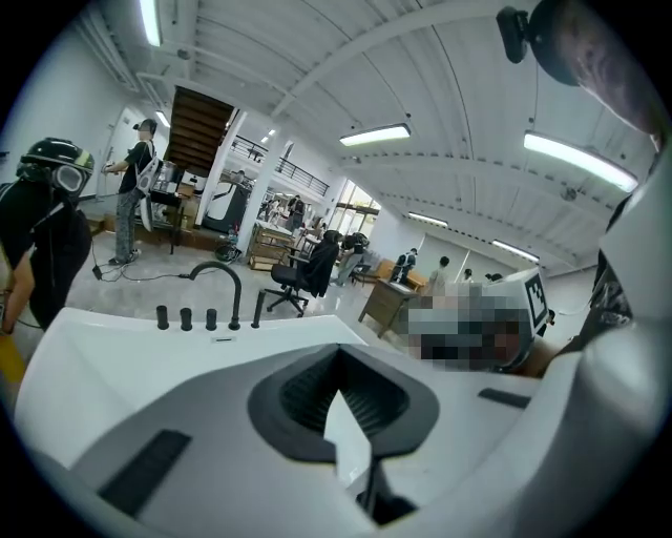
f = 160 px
Operator: please estimate depth for the surface at <280, 350>
Robot: 0.67 meters
Operator: What depth does the camera see the surface at <268, 165> at?
Robot: 2.40 meters
Operator: I'd like the distance from the camera to the surface at <225, 251>.
Robot: 2.22 meters
